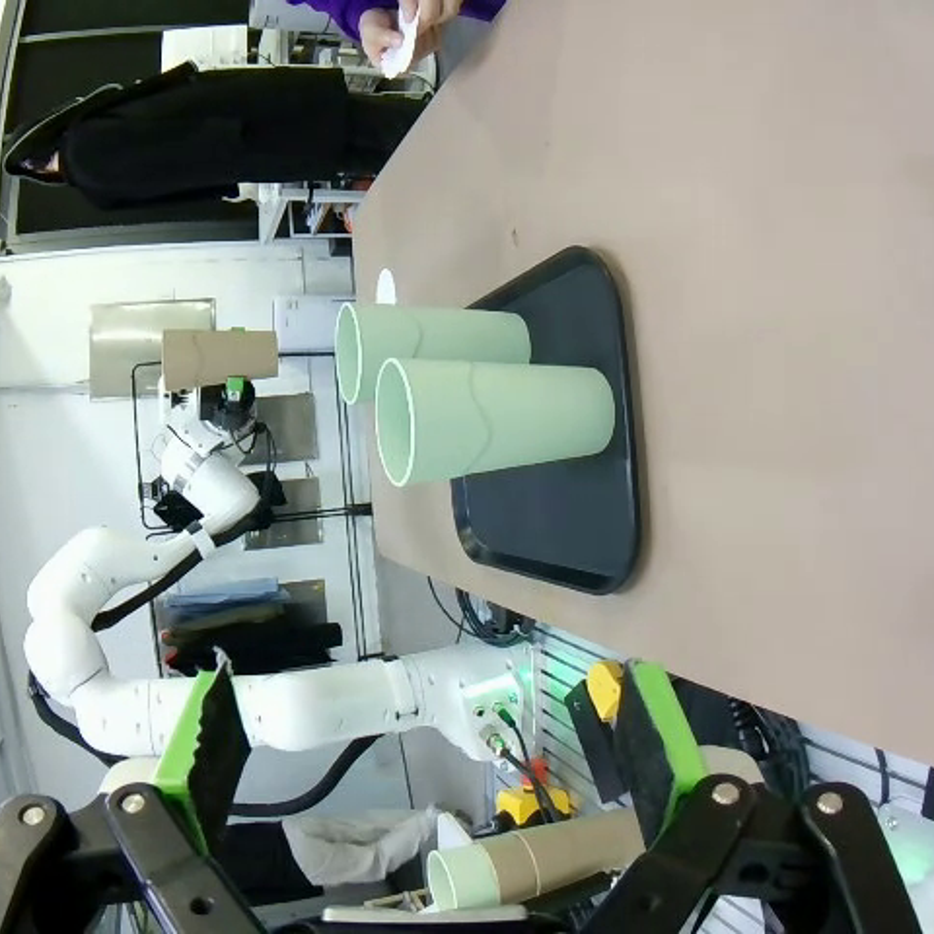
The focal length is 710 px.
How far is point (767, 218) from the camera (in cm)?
33.2
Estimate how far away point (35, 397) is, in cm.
384.4
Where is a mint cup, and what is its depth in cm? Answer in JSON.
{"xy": [374, 331], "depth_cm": 54.8}
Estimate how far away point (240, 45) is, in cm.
268.5
